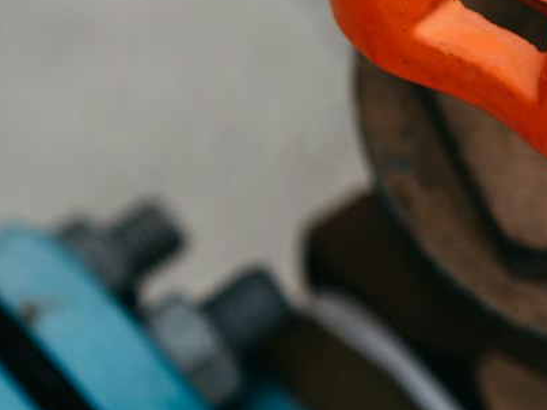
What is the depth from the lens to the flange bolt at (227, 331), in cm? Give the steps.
Edges: (178, 371), (278, 286)
Actual size parallel to the image plane ≈ 2.5 cm
Size in pixels = √((278 − 178)² + (371 − 286)²) = 131 px
Focal length ≈ 3090 px
Distance from the camera = focal length × actual size / size in pixels = 3090 × 2.5 / 131 = 59.0 cm
